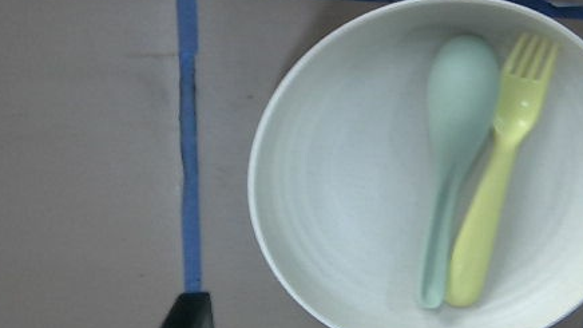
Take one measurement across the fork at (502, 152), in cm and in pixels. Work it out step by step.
Actual size ≈ 15.4 cm
Opposite edges: (456, 306), (537, 37)
Apparent size = √((537 - 456)² + (306 - 37)²) = 281 px
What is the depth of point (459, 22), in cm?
30.0
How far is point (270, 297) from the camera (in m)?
0.366
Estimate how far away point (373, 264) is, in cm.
35.6
